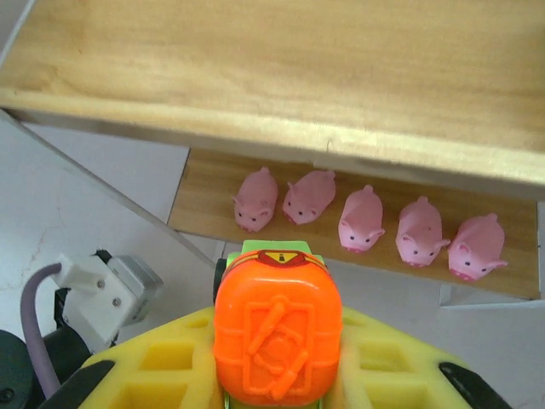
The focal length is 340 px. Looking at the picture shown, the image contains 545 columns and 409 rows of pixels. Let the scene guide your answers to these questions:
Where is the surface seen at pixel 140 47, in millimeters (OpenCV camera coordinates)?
(-46, -56, 118)

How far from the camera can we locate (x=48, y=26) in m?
0.124

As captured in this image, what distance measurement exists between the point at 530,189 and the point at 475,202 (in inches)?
7.35

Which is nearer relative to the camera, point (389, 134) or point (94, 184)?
point (389, 134)

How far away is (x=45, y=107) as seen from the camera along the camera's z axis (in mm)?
114

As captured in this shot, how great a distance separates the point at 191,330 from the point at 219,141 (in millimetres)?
58

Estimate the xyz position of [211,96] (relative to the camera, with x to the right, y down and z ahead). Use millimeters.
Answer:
(-19, -35, 109)

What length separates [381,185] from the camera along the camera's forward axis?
0.271 m

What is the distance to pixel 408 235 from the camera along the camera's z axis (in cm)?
23.6

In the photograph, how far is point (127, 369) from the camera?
61 millimetres

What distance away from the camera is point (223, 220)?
0.277m

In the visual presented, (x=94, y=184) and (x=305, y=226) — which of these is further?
(x=305, y=226)

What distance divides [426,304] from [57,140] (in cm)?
56.7

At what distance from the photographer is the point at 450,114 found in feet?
0.329

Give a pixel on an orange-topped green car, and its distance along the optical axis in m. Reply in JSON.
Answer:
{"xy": [277, 332], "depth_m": 0.067}

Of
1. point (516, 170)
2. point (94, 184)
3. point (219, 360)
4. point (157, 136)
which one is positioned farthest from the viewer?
point (94, 184)

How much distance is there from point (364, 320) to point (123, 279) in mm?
216

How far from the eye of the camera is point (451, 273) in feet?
0.808
